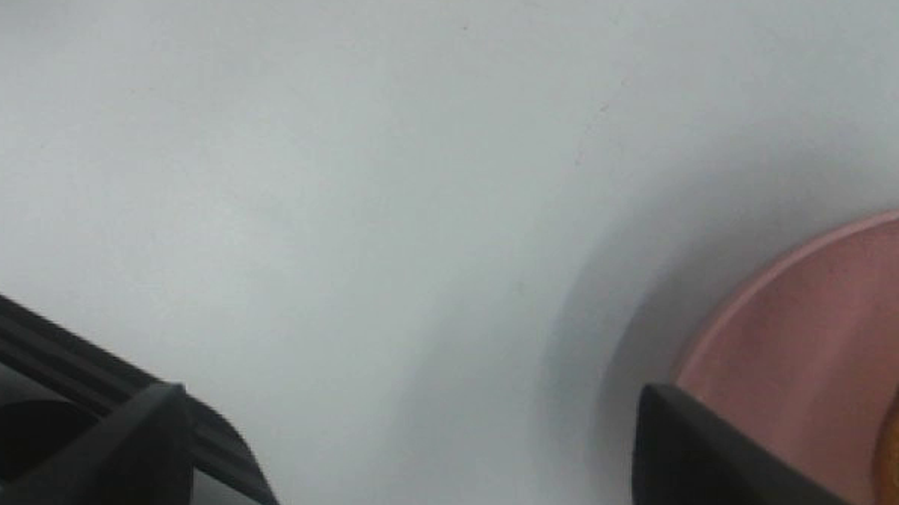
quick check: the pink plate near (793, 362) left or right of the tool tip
Going by the photo, right.
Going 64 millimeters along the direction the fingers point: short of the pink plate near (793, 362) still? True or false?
true
